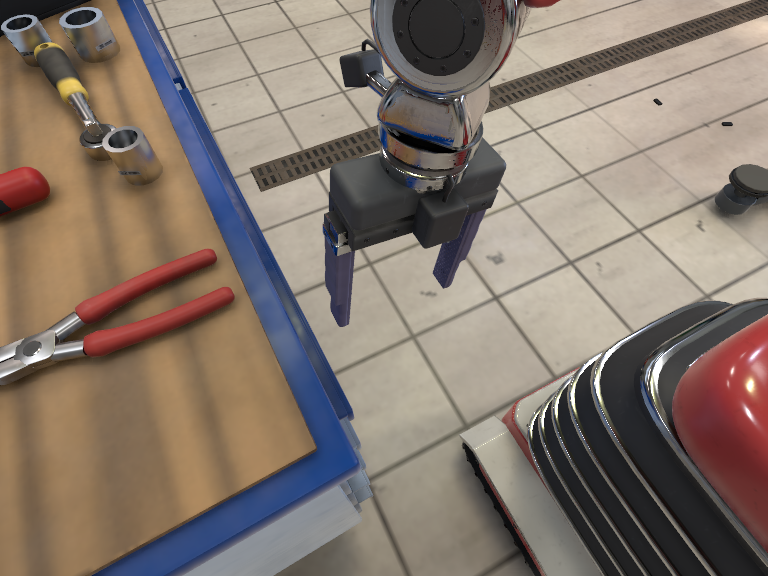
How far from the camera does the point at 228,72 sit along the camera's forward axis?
2063 millimetres

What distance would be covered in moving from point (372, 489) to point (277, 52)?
2.035m

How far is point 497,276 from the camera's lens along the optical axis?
4.752ft

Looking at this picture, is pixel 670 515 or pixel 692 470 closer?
pixel 692 470

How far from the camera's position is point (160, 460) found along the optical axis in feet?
0.882

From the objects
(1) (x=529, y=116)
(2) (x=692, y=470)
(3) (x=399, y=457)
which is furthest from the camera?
(1) (x=529, y=116)

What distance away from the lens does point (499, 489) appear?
96.8 centimetres

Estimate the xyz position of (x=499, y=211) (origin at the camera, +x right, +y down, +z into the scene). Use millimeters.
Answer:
(424, -281, 1597)

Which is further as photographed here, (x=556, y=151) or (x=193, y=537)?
(x=556, y=151)

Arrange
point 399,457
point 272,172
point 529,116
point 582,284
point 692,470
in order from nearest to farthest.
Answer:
1. point 692,470
2. point 399,457
3. point 582,284
4. point 272,172
5. point 529,116

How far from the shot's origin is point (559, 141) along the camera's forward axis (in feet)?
5.886

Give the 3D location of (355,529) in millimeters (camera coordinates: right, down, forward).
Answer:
(-70, 591, 1065)

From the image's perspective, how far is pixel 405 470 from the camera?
1134 mm

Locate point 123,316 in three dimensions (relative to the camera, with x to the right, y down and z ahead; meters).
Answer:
(-0.193, 0.021, 0.322)

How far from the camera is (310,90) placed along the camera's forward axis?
1.986m

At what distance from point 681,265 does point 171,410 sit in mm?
1651

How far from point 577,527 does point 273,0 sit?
9.107 ft

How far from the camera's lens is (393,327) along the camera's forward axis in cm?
135.2

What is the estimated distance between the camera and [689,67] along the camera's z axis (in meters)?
2.059

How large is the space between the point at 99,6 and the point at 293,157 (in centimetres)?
120.3

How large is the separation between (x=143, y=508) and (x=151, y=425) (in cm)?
4.9

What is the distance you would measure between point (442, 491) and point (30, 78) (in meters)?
1.116

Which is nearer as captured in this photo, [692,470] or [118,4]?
[692,470]
